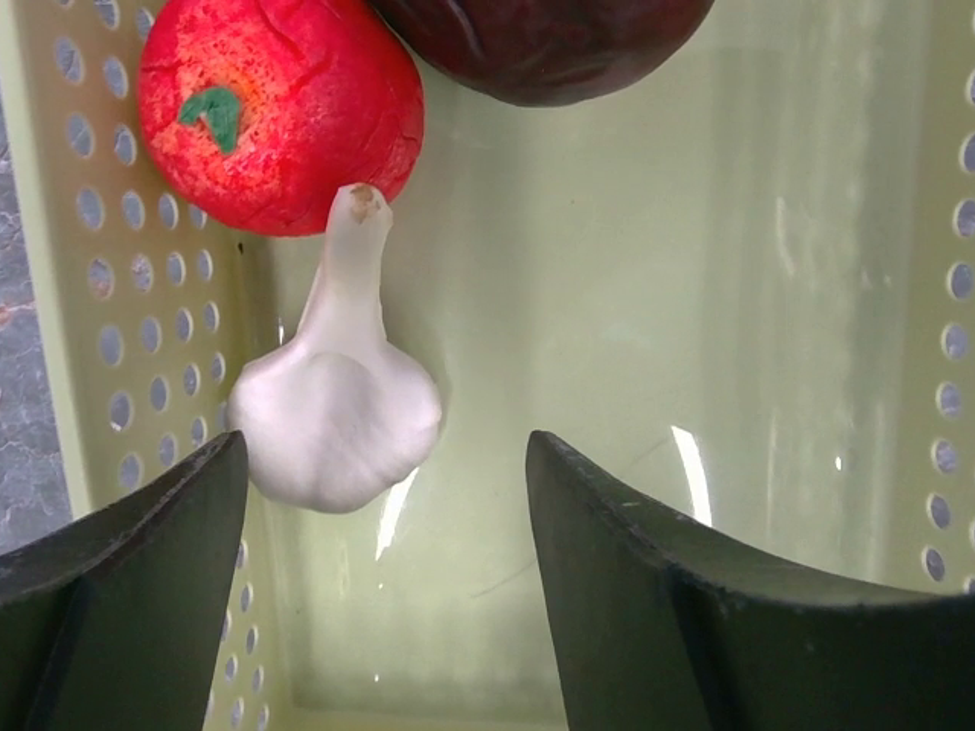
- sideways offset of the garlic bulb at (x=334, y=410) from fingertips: Left: 15 mm
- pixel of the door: Not in frame
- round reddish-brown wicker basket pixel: Not in the image
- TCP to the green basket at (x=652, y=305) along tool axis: 52 mm
